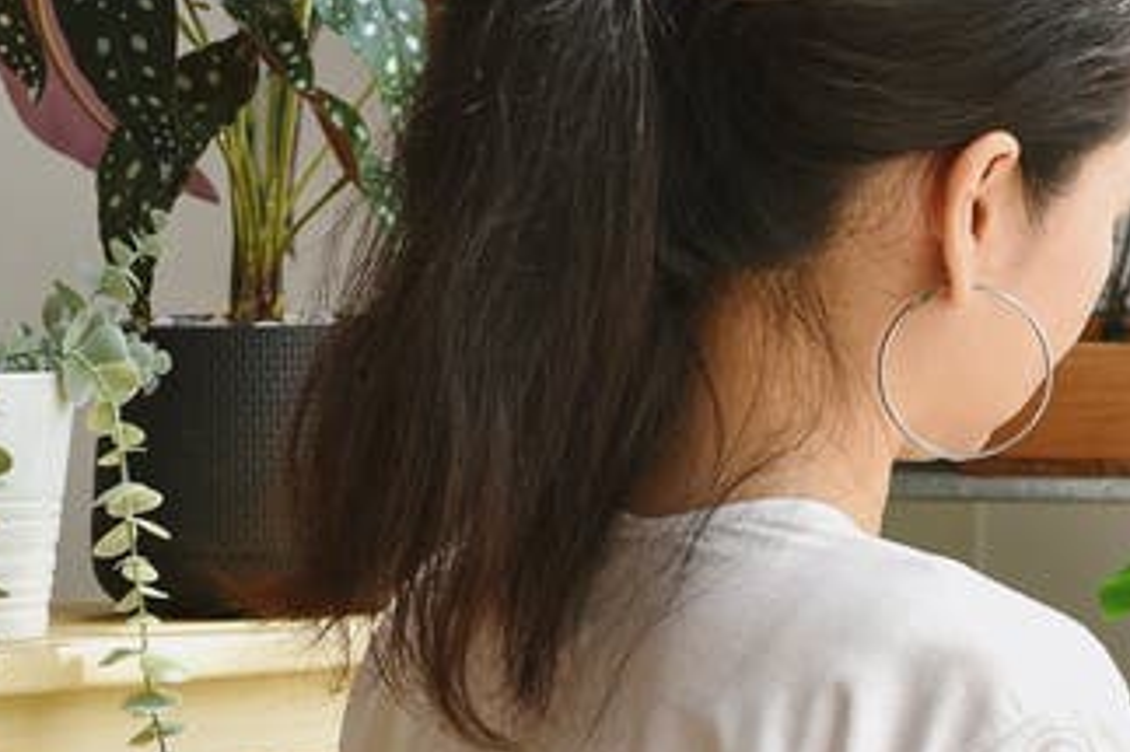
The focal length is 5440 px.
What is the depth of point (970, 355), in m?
2.179
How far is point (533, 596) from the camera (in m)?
2.143
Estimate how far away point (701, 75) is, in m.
2.135
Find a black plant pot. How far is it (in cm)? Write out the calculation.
Position in the image: (222, 459)
Edges: (204, 613), (236, 323)
Span in the image = √((236 - 204)² + (613 - 323)²) = 292 px
Physical span ≈ 14.9 cm
Distance = focal length · physical span / span in the image = 5440 · 14.9 / 292 = 277.6 cm
